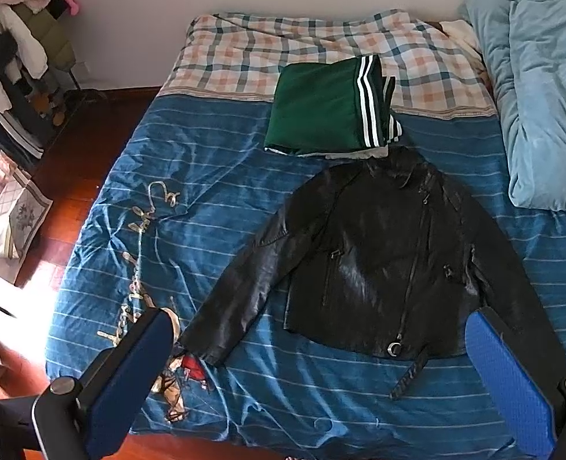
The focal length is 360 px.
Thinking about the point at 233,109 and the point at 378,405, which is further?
the point at 233,109

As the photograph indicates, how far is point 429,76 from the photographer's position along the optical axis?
1.058 metres

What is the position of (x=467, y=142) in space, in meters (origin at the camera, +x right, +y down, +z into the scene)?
(0.539, -0.253, 0.930)

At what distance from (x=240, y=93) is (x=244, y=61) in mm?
169

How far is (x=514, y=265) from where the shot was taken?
75.2 cm

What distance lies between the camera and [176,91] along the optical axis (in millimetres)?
1110

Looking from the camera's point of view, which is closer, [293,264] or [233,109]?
[293,264]

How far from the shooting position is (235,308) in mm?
760

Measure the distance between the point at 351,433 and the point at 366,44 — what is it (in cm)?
124.9

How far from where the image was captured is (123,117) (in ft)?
5.855

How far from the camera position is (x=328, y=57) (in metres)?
1.146

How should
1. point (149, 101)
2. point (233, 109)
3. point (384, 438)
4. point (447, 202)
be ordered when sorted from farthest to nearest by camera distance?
point (149, 101) > point (233, 109) > point (447, 202) > point (384, 438)

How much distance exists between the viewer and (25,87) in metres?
1.247

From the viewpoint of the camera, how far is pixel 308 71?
90.0 cm

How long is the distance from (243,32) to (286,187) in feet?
2.470

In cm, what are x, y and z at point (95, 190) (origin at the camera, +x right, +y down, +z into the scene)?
(-91.0, -17.3, 155.7)

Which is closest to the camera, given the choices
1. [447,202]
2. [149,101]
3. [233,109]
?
[447,202]

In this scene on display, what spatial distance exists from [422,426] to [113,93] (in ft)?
7.164

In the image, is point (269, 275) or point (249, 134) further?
point (249, 134)

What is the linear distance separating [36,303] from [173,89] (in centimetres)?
113.1

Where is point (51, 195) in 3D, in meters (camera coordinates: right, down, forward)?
(-1.213, -0.155, 1.584)

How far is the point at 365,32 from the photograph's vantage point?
4.009 feet

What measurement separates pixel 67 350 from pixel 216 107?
2.738 ft
